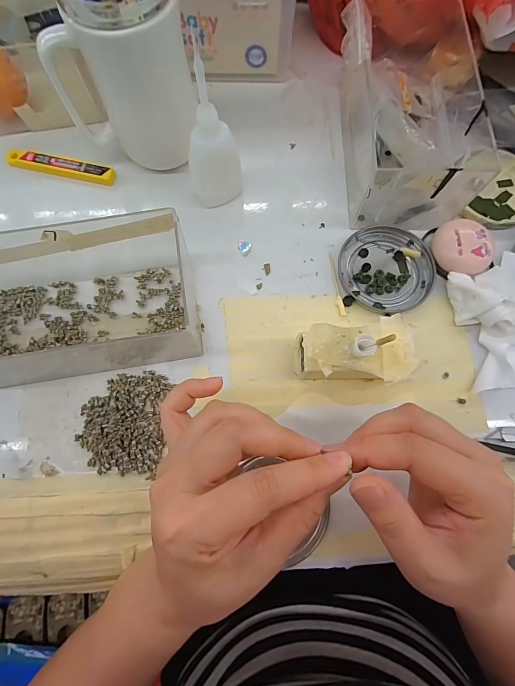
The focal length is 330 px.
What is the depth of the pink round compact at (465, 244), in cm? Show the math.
Endpoints: (430, 248), (493, 248)
True size ≈ 5.3 cm
Size in pixels = 493 - 430 = 63 px
Distance = focal length * true size / size in pixels = 330 * 5.3 / 63 = 27.8 cm
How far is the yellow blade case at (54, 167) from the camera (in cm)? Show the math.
Endpoints: (6, 156), (116, 177)
True size ≈ 10.5 cm
Size in pixels = sqrt((116 - 6)^2 + (177 - 156)^2) = 112 px
Distance = focal length * true size / size in pixels = 330 * 10.5 / 112 = 30.9 cm
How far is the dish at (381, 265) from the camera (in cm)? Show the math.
Endpoints: (336, 269), (436, 269)
True size ≈ 8.5 cm
Size in pixels = 436 - 336 = 100 px
Distance = focal length * true size / size in pixels = 330 * 8.5 / 100 = 28.1 cm
